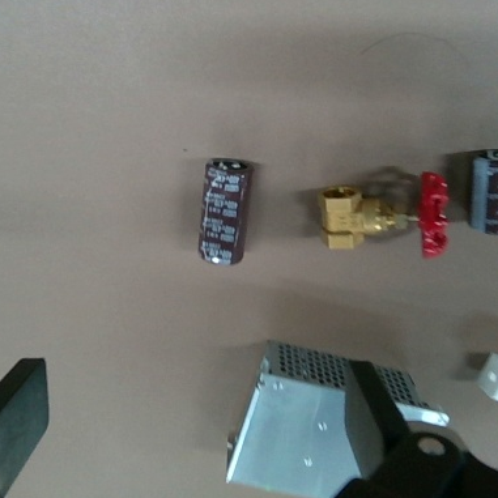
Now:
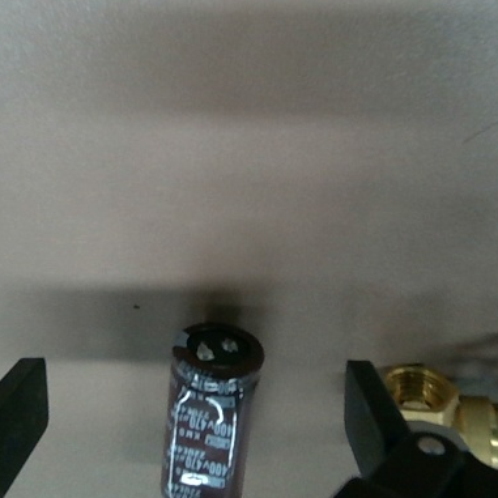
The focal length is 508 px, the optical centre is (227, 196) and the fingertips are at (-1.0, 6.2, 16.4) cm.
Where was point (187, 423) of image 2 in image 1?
[213, 203]
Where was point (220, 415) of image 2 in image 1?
[231, 196]
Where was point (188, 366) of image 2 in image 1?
[214, 169]
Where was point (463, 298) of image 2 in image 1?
[367, 145]
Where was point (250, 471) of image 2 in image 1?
[249, 247]
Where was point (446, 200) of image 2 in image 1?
[354, 88]
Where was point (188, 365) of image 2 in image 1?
[214, 170]
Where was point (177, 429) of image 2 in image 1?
[207, 208]
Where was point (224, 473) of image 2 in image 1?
[233, 232]
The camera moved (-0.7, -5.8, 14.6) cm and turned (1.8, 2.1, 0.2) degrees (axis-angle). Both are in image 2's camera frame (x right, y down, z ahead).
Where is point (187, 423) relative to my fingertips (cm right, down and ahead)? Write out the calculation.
In image 1: (213, 203)
Lens distortion: small
Corrected for the turn = (213, 203) rotated by (-1.8, -2.1, -0.2) degrees = (194, 219)
Disparity in y = 219 - 423 = -204 px
Pixels from centre = 219 - 196 = 23 px
Depth = (focal length × move down - pixels from centre × move ahead) / disparity = (508 × (-5.8) - 23 × 14.6) / (-204) = (-2946.4 - 335.8) / (-204) = -3282.2 / (-204) = 16.1 cm
Right of the camera = (x - centre x) × depth / focal length = (187 - 227) × 16.1 / 508 = -1.3 cm
Down from the camera = (y - centre y) × depth / focal length = (423 - 196) × 16.1 / 508 = 7.2 cm
Offset = (right, down, depth) - fingertips = (-1.3, 7.2, 16.1) - (-1.0, 6.2, 16.4) = (-0.3, 1.0, -0.3) cm
Between the fingers? yes
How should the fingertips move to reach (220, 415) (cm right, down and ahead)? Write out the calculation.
In image 1: (231, 196)
Lens distortion: small
Corrected for the turn = (231, 196) rotated by (-1.8, -2.1, -0.2) degrees = (212, 212)
Disparity in y = 212 - 415 = -203 px
Pixels from centre = 212 - 196 = 16 px
Depth = (focal length × move down - pixels from centre × move ahead) / disparity = (508 × (-5.8) - 16 × 14.6) / (-203) = (-2946.4 - 233.6) / (-203) = -3180 / (-203) = 15.7 cm
Right of the camera = (x - centre x) × depth / focal length = (220 - 227) × 15.7 / 508 = -0.2 cm
Down from the camera = (y - centre y) × depth / focal length = (415 - 196) × 15.7 / 508 = 6.8 cm
Offset = (right, down, depth) - fingertips = (-0.2, 6.8, 15.7) - (-1.0, 6.2, 16.4) = (0.8, 0.6, -0.7) cm
Between the fingers? yes
